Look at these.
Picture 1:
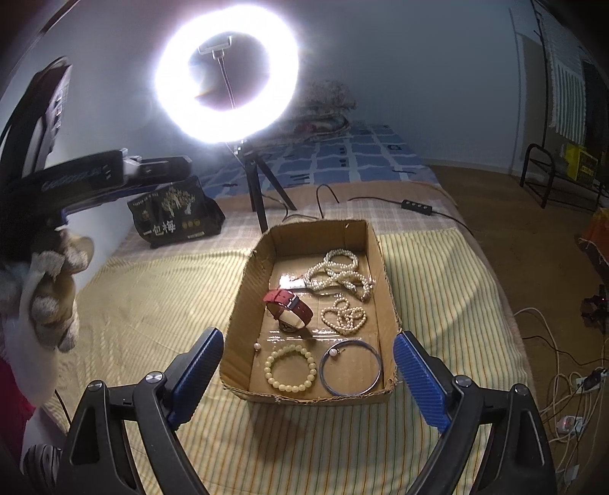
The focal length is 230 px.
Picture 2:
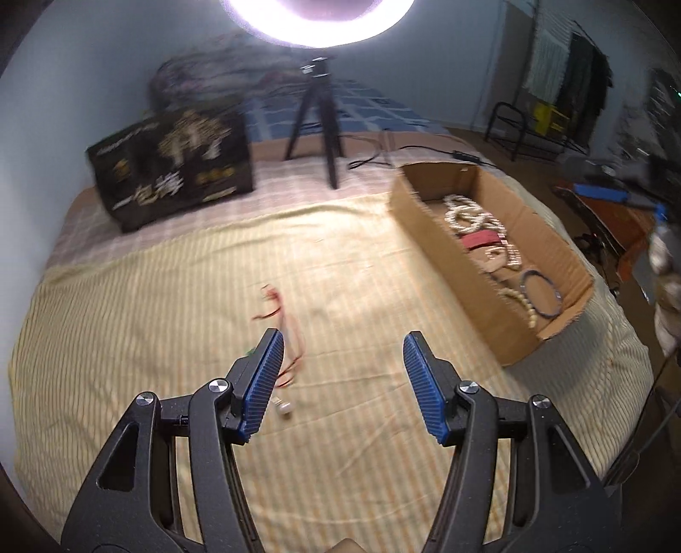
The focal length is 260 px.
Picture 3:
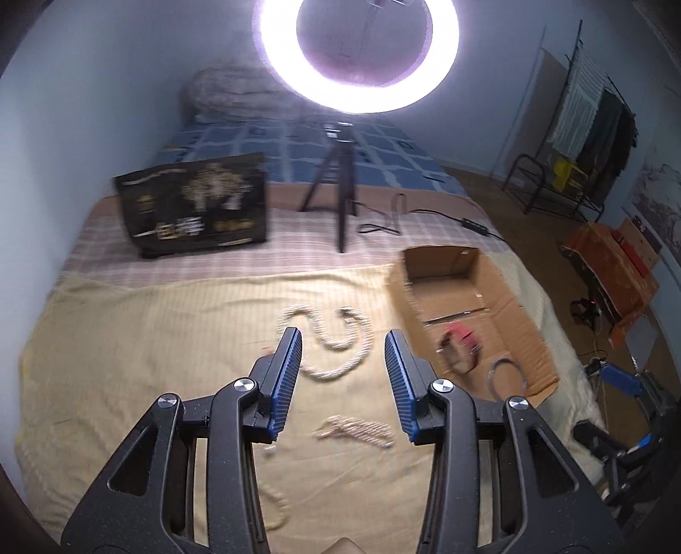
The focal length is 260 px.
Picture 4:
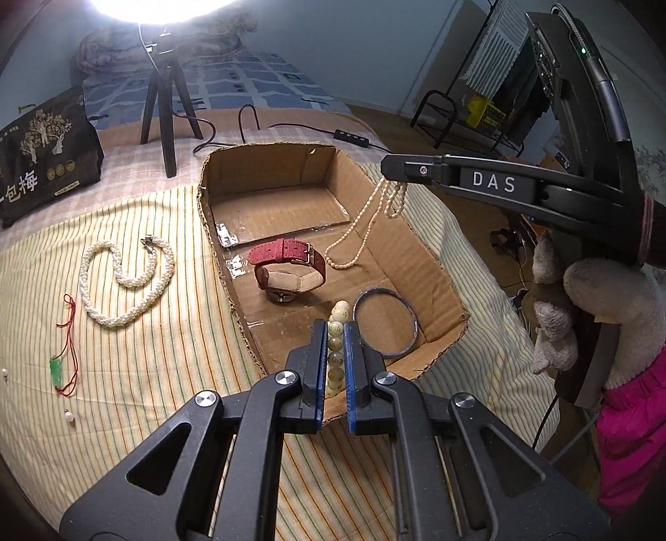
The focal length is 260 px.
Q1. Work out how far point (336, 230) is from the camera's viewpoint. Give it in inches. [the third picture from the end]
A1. Relative to the camera, point (336, 230) sits at a depth of 12.2 in.

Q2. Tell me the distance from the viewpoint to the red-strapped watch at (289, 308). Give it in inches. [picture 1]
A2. The red-strapped watch at (289, 308) sits 10.3 in from the camera.

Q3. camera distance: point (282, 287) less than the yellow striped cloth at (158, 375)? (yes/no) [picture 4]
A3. No.

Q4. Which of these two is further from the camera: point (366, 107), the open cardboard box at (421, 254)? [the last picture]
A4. Between point (366, 107) and the open cardboard box at (421, 254), the one lying at greater depth is point (366, 107).

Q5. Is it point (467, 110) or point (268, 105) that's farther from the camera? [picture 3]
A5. Of the pair point (467, 110) and point (268, 105), the one farther out is point (467, 110).

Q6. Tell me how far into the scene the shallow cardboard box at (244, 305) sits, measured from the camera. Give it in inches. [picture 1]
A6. From where the picture was taken, the shallow cardboard box at (244, 305) is about 11.2 in away.

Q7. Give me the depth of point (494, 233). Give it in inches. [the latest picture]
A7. Point (494, 233) appears at a camera distance of 44.0 in.

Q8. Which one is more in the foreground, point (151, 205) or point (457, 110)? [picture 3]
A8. Checking point (151, 205) against point (457, 110), the one with less depth is point (151, 205).

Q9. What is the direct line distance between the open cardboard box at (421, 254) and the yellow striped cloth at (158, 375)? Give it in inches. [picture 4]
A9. distance from the open cardboard box at (421, 254) to the yellow striped cloth at (158, 375) is roughly 10.1 in

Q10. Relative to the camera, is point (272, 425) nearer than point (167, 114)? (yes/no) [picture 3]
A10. Yes.

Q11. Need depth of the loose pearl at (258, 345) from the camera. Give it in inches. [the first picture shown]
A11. In camera coordinates, the loose pearl at (258, 345) has a depth of 11.0 in.

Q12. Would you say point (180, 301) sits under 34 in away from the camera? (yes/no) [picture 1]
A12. Yes.

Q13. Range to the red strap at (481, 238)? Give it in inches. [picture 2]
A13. Measured from the camera, the red strap at (481, 238) is 9.5 in away.

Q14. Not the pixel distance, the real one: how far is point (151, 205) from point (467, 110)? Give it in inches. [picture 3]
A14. As the crow flies, point (151, 205) to point (467, 110) is 78.5 in.

